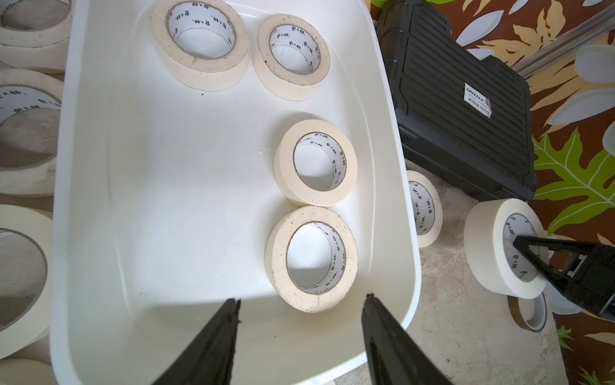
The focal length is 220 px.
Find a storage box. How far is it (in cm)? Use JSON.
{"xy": [186, 174], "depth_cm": 26.7}
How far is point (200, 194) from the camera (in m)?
0.267
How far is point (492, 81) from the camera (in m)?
0.424
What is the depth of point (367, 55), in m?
0.315
